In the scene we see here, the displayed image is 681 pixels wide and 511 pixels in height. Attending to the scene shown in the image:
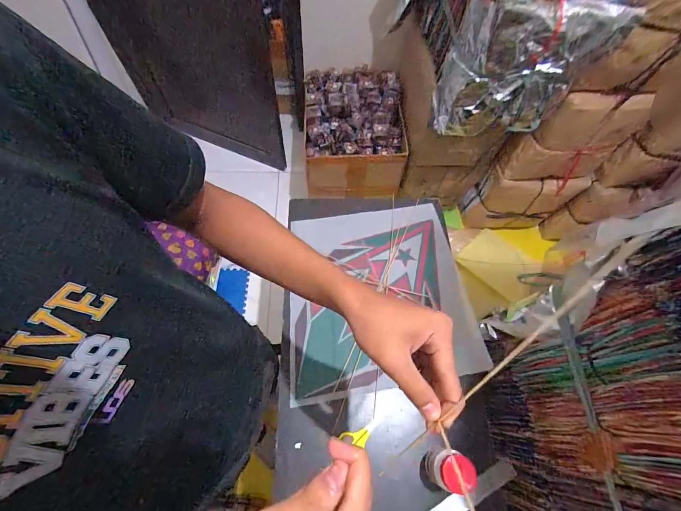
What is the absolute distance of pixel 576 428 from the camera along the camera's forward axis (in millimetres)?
525

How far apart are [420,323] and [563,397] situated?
1.508ft

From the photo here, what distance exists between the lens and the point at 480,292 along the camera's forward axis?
57.33 inches

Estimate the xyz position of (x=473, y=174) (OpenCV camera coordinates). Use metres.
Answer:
(0.612, -0.369, 1.434)

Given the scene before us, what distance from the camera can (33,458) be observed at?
0.577 ft

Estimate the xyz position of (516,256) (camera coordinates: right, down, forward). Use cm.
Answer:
(79.8, 0.5, 142.0)

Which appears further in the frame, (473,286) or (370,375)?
(473,286)

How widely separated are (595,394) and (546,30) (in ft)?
2.659

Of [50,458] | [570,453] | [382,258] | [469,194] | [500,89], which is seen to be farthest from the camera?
[469,194]

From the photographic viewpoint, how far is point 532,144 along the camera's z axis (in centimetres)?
120.7

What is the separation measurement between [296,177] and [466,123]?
41.06 inches

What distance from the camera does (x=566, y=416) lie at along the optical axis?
1.786 feet

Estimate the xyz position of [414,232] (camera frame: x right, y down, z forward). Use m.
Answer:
(0.182, -0.057, 0.766)

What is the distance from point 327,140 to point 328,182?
21.3 cm

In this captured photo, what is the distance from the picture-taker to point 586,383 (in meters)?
0.507

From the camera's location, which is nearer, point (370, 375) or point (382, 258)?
point (370, 375)

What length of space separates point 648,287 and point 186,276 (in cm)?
56.7

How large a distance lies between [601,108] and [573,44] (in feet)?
1.296

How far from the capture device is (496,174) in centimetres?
138.2

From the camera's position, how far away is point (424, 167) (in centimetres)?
147.6

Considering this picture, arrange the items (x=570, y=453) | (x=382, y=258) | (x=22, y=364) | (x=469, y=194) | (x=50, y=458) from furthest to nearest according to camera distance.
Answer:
(x=469, y=194)
(x=382, y=258)
(x=570, y=453)
(x=50, y=458)
(x=22, y=364)

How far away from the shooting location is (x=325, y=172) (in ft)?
4.829

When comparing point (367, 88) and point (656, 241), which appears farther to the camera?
point (367, 88)
